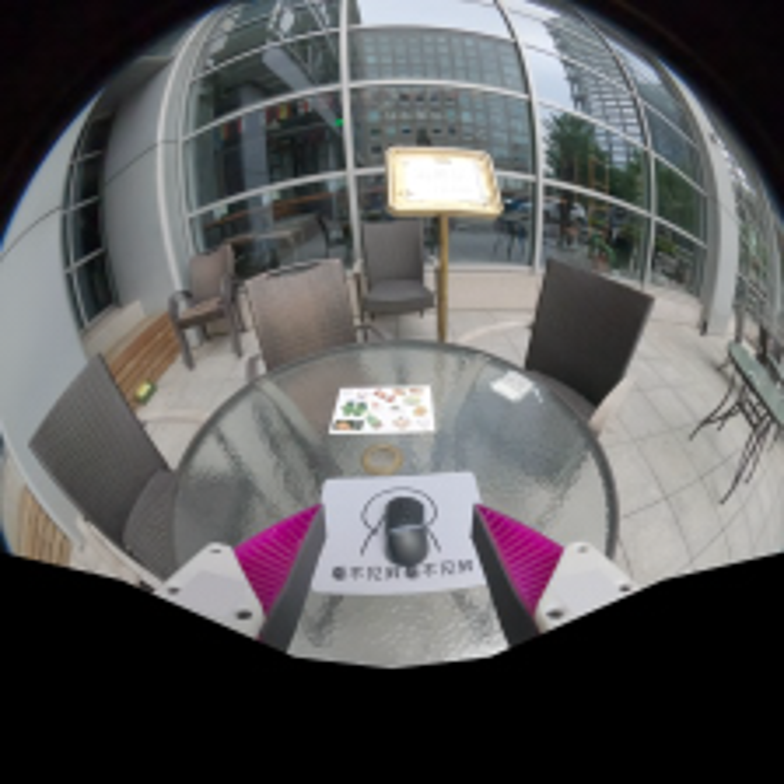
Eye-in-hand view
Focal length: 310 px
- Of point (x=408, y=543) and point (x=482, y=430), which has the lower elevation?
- point (x=482, y=430)
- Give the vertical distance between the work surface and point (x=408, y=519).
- 47 mm
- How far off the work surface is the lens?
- 439 mm
